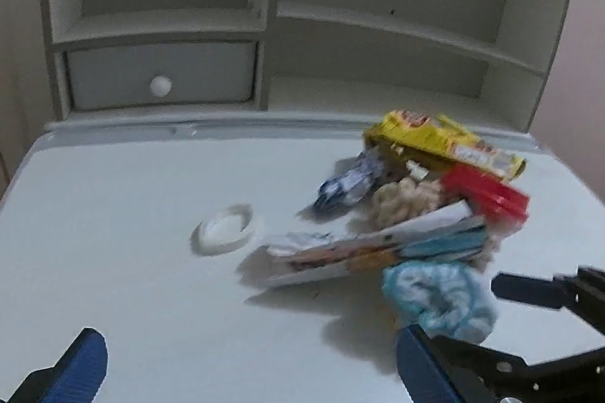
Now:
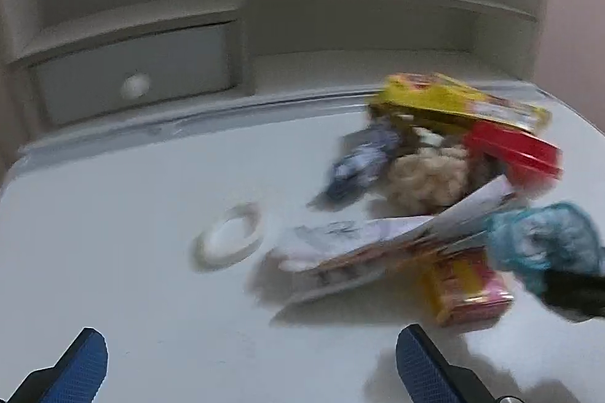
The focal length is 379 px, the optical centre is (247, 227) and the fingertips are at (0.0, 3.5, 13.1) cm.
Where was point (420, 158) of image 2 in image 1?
[400, 188]
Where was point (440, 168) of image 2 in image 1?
[414, 198]
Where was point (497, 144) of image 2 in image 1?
[471, 185]
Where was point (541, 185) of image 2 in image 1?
[508, 227]
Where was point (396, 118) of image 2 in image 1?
[389, 149]
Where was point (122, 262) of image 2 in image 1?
[129, 239]
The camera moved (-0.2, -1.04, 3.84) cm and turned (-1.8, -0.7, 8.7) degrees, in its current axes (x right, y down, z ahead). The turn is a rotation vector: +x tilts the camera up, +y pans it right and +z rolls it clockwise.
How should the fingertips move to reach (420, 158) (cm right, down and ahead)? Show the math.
Same point in image 1: (400, 188)
Lens distortion: too large to triangulate
Depth by eye ≈ 23.2 cm
Right of the camera ≈ 11.6 cm
Down from the camera ≈ -4.6 cm
From the fingertips = (right, down, depth) − fingertips = (11.6, -4.6, 23.2) − (0.0, 3.5, 13.1) = (11.6, -8.1, 10.1) cm
Is that point where the fingertips would close? no
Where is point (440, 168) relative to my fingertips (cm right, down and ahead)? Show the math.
Same point in image 1: (414, 198)
Lens distortion: too large to triangulate
Depth by eye ≈ 22.5 cm
Right of the camera ≈ 12.8 cm
Down from the camera ≈ -3.9 cm
From the fingertips = (right, down, depth) − fingertips = (12.8, -3.9, 22.5) − (0.0, 3.5, 13.1) = (12.8, -7.4, 9.4) cm
Is that point where the fingertips would close? no
